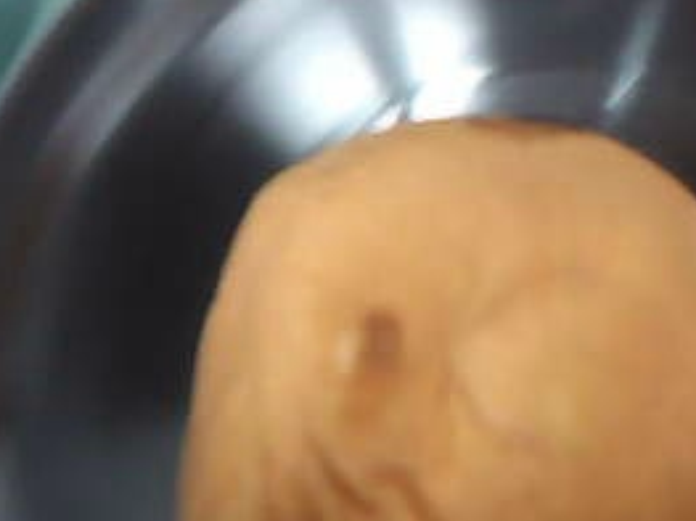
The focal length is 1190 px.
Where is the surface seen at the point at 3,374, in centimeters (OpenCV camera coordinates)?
(-4.2, 1.4, 14.9)

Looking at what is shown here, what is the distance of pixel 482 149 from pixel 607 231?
11 mm

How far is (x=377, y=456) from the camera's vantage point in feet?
0.264

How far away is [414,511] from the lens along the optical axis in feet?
0.256

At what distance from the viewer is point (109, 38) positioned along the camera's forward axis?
0.539 ft

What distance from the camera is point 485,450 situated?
7.9cm

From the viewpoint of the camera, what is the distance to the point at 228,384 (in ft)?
0.288

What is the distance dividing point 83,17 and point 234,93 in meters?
0.022

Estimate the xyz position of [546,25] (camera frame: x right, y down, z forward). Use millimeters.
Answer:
(29, -34, 178)

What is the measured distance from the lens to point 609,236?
0.280 feet

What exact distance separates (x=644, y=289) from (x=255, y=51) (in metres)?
0.099

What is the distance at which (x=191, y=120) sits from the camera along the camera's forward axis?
16.8 cm

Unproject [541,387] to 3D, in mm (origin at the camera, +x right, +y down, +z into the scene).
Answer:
(13, 9, 80)

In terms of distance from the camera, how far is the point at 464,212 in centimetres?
8.7

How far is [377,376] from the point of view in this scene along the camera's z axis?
3.25 inches

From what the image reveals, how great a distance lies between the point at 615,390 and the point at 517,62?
4.21 inches

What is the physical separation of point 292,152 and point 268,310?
90 mm

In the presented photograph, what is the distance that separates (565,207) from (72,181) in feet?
0.284
